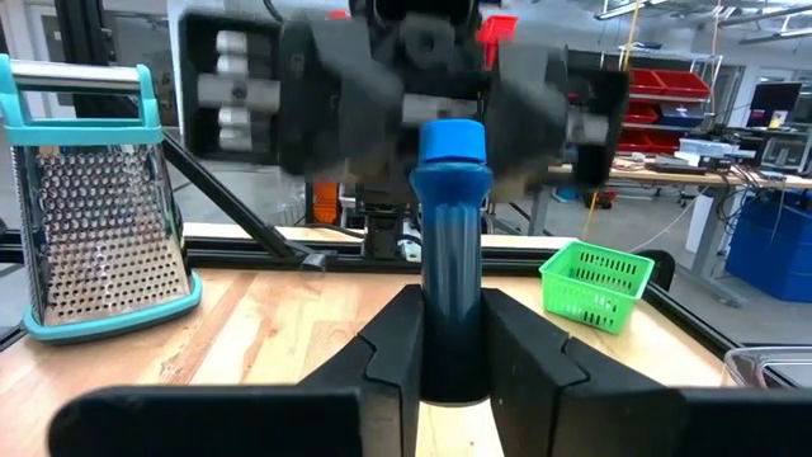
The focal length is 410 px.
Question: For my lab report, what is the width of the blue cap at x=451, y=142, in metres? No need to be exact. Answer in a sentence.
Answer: Edge to edge, the blue cap at x=451, y=142 spans 0.01m.

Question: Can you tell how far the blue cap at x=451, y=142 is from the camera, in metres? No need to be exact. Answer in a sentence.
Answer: The camera is separated from the blue cap at x=451, y=142 by 0.10m.

